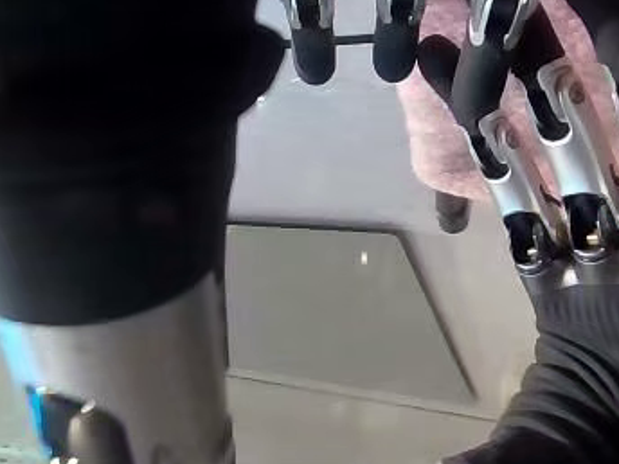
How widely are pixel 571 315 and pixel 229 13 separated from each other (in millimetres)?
150

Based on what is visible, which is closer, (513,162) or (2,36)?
(2,36)

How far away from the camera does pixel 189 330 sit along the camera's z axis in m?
0.068

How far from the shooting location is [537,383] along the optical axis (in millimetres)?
174

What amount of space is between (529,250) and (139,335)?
146 millimetres

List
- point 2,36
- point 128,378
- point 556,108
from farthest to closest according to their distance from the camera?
point 556,108, point 128,378, point 2,36

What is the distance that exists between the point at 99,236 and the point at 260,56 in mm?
25

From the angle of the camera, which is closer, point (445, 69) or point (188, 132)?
point (188, 132)

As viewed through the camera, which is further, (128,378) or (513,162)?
(513,162)

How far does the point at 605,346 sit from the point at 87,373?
14.9 cm

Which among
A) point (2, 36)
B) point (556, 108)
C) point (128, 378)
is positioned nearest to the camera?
point (2, 36)

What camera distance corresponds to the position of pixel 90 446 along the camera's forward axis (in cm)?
6.7

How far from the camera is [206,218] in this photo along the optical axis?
0.207ft

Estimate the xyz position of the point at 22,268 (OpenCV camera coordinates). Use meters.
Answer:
(-0.029, 0.004, 0.056)

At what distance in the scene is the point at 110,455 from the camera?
6.8 centimetres

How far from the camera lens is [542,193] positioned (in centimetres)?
17.2

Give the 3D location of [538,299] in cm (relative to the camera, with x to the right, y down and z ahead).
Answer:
(7.4, 2.2, 17.6)

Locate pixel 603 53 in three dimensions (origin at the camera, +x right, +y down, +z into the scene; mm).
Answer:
(79, -48, 141)

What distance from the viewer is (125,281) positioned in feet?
0.193

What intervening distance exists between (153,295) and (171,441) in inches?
0.83

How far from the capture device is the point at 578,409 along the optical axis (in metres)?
0.164

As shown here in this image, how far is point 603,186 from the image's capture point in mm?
158

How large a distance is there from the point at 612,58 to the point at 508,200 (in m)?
0.052
